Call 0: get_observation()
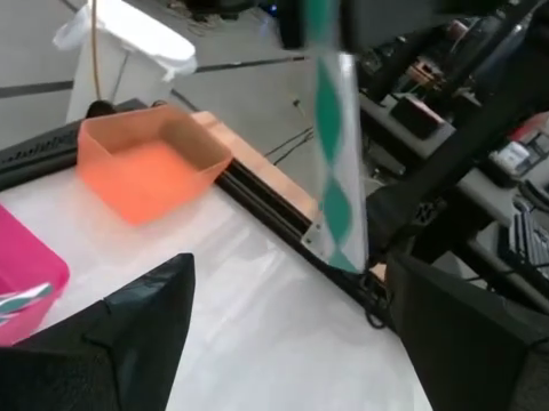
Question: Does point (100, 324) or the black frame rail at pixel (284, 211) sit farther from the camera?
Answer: The black frame rail at pixel (284, 211).

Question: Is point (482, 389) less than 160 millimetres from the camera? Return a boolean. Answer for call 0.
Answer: True

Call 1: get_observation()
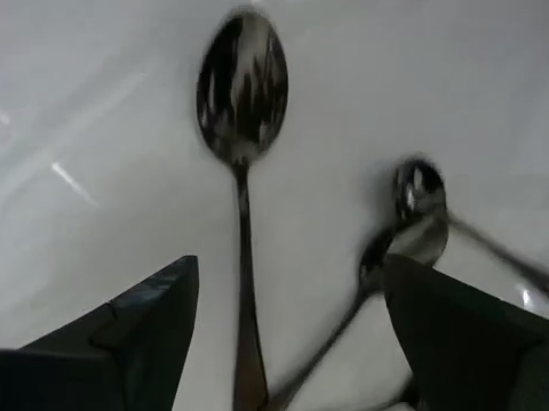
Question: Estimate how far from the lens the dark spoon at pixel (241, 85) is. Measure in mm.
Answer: 158 millimetres.

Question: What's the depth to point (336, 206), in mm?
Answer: 204 millimetres.

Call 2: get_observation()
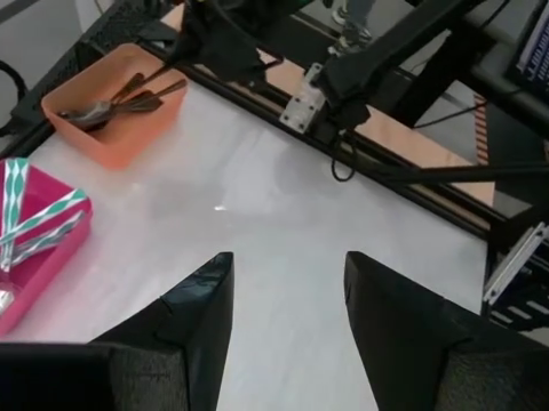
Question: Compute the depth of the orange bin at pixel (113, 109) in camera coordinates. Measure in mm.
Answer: 566 millimetres.

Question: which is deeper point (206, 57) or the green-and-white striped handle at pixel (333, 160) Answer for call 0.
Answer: Point (206, 57).

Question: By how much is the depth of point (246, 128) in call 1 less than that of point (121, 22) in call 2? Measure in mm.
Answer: 489 millimetres.

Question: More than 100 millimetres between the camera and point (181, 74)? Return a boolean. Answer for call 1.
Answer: True

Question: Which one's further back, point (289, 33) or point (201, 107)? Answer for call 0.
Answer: Point (201, 107).

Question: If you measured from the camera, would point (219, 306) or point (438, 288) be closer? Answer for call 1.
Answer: Point (438, 288).

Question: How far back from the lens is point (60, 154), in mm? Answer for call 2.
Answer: 524 millimetres.

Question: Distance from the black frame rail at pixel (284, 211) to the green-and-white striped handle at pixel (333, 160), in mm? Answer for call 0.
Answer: 503 millimetres.

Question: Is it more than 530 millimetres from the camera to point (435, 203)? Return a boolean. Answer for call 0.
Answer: True

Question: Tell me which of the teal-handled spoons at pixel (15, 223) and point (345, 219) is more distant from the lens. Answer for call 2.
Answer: Point (345, 219).

